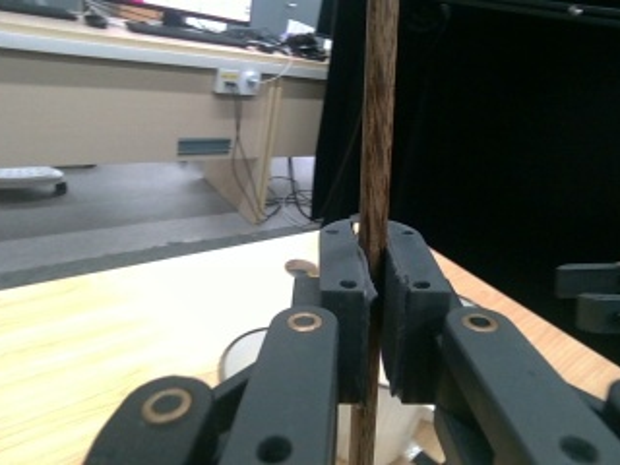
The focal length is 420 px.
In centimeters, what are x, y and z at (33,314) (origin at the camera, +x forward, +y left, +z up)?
(42.4, 27.5, -8.2)

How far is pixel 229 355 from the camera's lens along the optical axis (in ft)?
0.971

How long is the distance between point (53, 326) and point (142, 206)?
158.1cm

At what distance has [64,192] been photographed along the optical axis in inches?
73.80

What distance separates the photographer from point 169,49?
1403 mm

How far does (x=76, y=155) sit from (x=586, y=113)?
1539mm

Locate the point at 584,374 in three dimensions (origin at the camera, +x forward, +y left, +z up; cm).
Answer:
(48.9, -32.8, -17.1)

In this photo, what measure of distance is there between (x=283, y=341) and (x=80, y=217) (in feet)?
6.224

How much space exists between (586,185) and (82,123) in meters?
1.519

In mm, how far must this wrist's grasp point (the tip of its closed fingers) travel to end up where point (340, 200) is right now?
1602

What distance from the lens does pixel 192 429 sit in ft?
0.175

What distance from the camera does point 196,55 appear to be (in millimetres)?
1446

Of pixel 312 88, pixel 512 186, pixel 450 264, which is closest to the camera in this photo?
pixel 450 264

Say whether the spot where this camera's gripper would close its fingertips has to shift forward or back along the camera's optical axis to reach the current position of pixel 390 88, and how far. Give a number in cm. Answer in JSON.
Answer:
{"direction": "back", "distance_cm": 2.6}

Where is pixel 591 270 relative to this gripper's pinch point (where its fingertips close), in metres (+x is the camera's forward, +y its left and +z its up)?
(0.184, -0.192, -0.020)

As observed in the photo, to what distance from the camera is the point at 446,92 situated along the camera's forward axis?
1464mm

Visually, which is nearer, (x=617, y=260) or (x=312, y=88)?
(x=617, y=260)

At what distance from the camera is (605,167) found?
106.4 cm

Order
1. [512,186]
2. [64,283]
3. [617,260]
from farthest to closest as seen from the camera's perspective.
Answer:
[512,186] > [617,260] > [64,283]

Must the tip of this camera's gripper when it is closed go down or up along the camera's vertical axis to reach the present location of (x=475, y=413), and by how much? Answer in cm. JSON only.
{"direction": "down", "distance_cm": 1.9}

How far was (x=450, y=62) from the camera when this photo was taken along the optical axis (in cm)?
143.5

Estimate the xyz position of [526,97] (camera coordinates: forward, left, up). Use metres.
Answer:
(1.219, -0.640, 0.399)

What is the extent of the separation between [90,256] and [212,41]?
917 millimetres

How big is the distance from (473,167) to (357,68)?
21.16 inches

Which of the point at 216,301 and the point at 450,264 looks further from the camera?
the point at 450,264

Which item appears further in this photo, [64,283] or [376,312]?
[64,283]

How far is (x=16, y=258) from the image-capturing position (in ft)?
4.693
